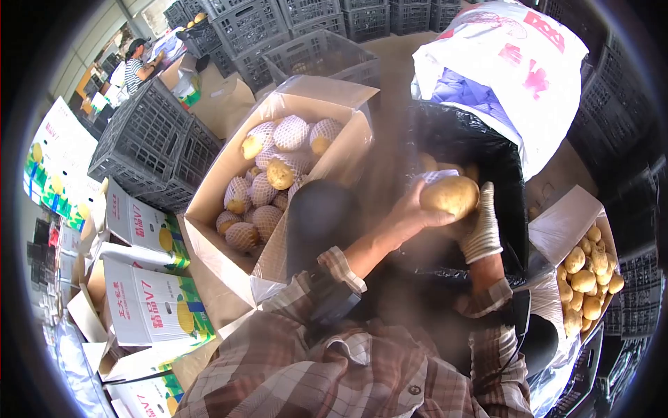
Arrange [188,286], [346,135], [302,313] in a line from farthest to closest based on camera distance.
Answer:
1. [188,286]
2. [346,135]
3. [302,313]

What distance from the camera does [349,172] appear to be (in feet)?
1.686

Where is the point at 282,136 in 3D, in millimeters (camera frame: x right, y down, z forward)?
(-164, -220, 510)

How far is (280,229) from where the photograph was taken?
16.12 inches

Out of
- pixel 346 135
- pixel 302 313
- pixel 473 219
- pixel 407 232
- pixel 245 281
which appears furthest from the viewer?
pixel 346 135

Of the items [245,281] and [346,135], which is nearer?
[245,281]

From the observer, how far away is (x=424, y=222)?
0.986ft

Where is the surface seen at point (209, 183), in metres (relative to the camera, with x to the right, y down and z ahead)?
(-0.364, -0.101, 0.483)

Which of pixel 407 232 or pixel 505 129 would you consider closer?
pixel 407 232

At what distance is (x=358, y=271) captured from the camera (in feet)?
1.015

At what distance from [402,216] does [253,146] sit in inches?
17.70

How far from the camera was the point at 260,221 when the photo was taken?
52.5 centimetres

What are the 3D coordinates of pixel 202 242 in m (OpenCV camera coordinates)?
(-0.354, 0.051, 0.441)

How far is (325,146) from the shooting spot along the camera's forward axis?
525 millimetres

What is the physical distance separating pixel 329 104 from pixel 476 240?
1.550ft

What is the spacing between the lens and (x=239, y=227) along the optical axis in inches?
19.07

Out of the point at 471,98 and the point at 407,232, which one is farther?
the point at 471,98

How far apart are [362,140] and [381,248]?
12.22 inches

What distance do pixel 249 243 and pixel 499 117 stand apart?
0.789 meters

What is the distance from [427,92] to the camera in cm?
54.2

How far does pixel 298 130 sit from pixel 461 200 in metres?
0.419

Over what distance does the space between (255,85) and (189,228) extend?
0.977 m

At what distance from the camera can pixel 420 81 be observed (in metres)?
0.522
